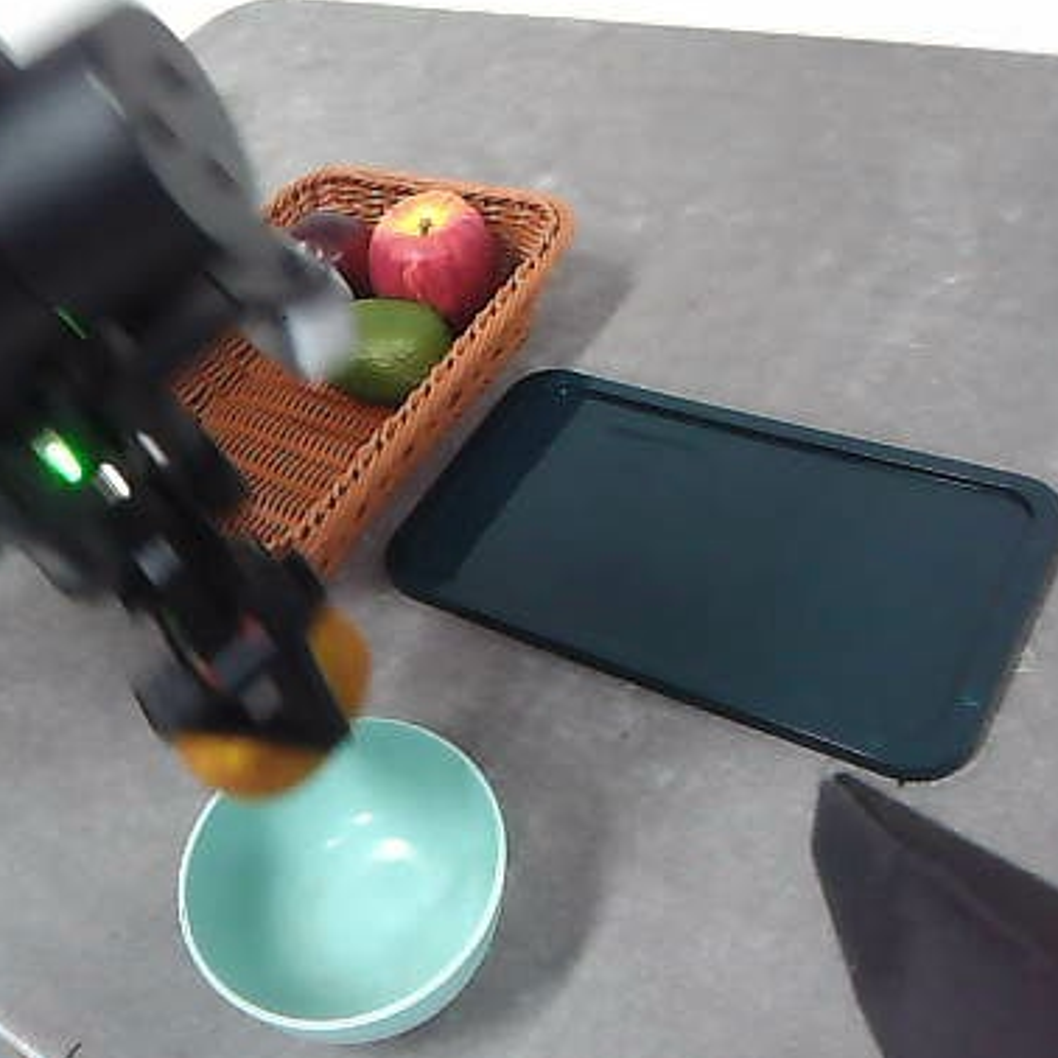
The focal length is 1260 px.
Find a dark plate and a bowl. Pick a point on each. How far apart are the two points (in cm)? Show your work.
Dark plate: at (726, 563), depth ≈ 56.2 cm
Bowl: at (348, 916), depth ≈ 48.7 cm
Offset in the image plane ≈ 21.4 cm
Depth offset = 56.2 - 48.7 = 7.5 cm
Distance = √(offset in the image plane² + depth offset²) = √(21.4² + 7.5²) = 22.7 cm
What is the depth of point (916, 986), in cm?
10.4
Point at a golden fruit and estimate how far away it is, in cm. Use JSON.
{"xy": [393, 354], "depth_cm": 64.1}
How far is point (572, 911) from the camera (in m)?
0.47
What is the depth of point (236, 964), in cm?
45.2
